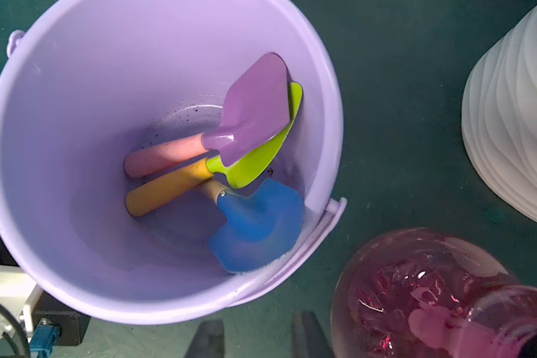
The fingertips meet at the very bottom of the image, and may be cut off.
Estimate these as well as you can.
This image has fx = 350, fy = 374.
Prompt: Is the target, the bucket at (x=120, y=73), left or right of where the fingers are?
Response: left

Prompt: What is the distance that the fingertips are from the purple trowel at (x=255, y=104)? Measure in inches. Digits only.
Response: 7.3

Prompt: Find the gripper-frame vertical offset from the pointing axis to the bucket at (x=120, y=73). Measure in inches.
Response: 0.2 up

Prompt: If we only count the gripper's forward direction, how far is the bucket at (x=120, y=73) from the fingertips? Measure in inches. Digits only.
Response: 8.8

